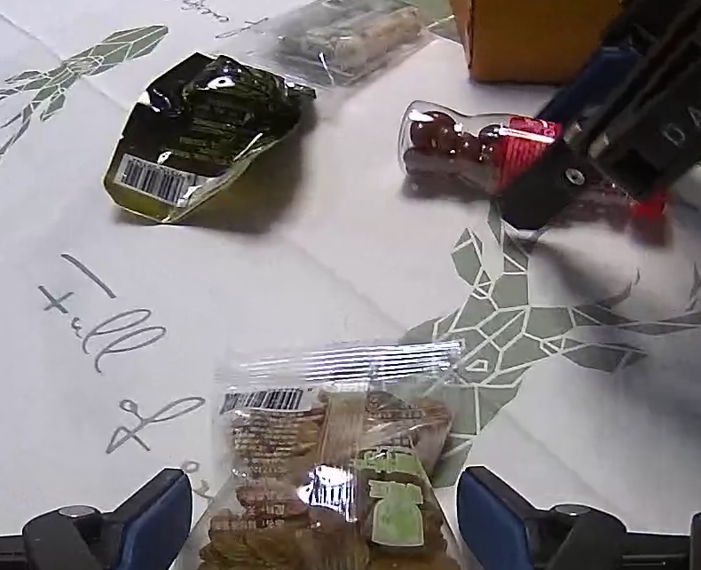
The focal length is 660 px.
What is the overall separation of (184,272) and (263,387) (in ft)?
0.255

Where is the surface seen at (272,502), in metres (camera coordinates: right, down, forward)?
(-0.017, 0.048, 0.140)

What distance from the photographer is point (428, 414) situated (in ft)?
0.520

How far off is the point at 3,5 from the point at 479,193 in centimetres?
43.2

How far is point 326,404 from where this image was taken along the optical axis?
0.522 ft

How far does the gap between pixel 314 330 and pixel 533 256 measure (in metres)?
0.080

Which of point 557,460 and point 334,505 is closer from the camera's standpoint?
point 334,505

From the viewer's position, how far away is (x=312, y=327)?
0.679 feet

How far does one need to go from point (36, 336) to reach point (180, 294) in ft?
0.179

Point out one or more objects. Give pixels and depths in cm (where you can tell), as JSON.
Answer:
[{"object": "red label", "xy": [524, 150]}, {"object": "dark green snack bag", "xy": [206, 131], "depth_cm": 24.8}]

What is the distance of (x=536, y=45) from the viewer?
0.920ft

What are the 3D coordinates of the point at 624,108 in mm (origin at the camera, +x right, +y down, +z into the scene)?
(67, -44, 149)

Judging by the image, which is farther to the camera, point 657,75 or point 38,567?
point 657,75

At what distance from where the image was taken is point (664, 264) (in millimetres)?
214

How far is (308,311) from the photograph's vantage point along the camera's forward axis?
0.692 ft

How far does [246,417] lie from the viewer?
15.9 cm

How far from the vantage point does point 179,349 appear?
20.5cm

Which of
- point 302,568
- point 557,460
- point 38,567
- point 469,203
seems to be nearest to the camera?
point 38,567
